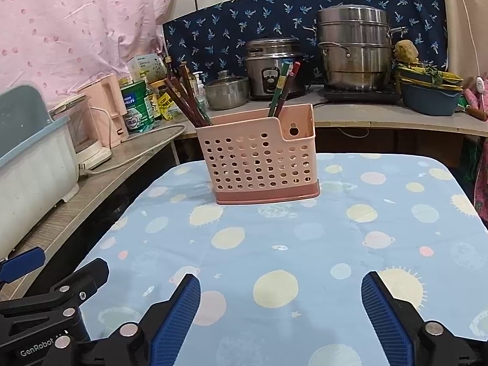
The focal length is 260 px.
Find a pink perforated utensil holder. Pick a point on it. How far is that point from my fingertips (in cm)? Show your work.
Where the fingertips would meet: at (283, 282), depth ≈ 12.9 cm
Pink perforated utensil holder: at (259, 159), depth ≈ 39.0 cm
Forward = object depth - fingertip depth = 39.0 - 12.9 = 26.1 cm
Right of the fingertips ≈ -3.4 cm
Down from the fingertips ≈ -11.8 cm
Total distance = √(forward² + right² + down²) = √(26.1² + (-3.4)² + (-11.8)²) = 28.8 cm
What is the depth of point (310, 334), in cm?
23.1
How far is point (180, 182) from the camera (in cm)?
54.3
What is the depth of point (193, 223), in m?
0.411
